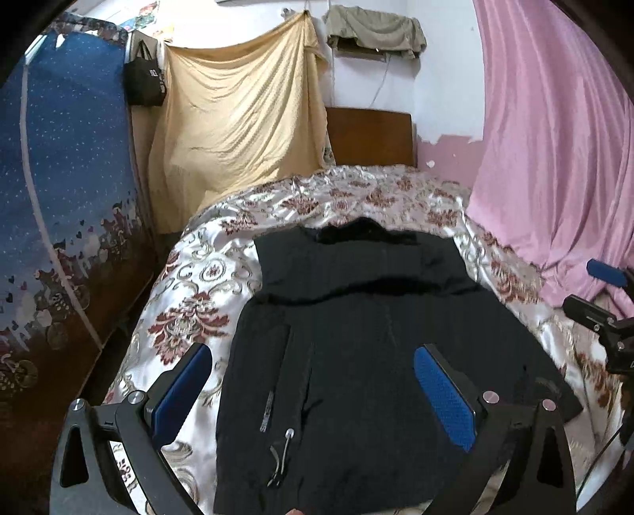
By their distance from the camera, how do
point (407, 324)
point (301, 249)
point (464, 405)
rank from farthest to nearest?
point (301, 249) → point (407, 324) → point (464, 405)

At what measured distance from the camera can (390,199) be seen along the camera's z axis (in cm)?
100.9

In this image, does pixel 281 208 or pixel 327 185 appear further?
pixel 327 185

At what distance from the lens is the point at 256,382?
27.9cm

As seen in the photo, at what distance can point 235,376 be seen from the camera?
0.284 metres

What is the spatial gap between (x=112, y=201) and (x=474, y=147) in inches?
74.70

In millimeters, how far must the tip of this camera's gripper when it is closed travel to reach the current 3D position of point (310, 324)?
264

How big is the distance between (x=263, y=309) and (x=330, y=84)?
188.4 cm

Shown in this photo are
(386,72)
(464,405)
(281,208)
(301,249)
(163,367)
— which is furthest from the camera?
(386,72)

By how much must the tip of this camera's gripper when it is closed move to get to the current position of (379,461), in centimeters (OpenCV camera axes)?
(6.2, 13.7, 4.0)

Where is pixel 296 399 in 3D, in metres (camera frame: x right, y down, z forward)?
(-0.018, 0.142, 0.254)

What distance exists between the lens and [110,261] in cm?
74.0

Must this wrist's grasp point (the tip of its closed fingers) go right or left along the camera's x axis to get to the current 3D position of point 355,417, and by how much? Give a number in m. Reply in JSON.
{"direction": "right", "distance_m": 0.044}

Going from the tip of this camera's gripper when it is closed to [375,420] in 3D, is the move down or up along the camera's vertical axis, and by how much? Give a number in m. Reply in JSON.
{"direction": "down", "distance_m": 0.112}

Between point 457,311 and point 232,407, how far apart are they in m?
0.393

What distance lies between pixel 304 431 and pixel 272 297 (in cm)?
27.5

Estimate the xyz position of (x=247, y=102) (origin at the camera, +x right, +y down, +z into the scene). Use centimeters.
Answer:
(-41.7, -110.8, 122.1)

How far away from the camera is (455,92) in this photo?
3.416 feet

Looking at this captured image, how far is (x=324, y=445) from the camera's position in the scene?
0.190 metres

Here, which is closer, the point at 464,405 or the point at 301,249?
the point at 464,405

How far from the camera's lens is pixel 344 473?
0.162 meters

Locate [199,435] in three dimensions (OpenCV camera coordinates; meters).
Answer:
(-0.131, 0.183, 0.213)

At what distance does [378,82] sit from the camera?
1.445 metres

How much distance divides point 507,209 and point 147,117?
193.0 cm

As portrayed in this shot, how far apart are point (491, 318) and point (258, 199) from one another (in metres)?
0.913

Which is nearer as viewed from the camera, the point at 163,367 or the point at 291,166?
the point at 163,367

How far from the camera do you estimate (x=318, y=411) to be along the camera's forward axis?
23.5 centimetres
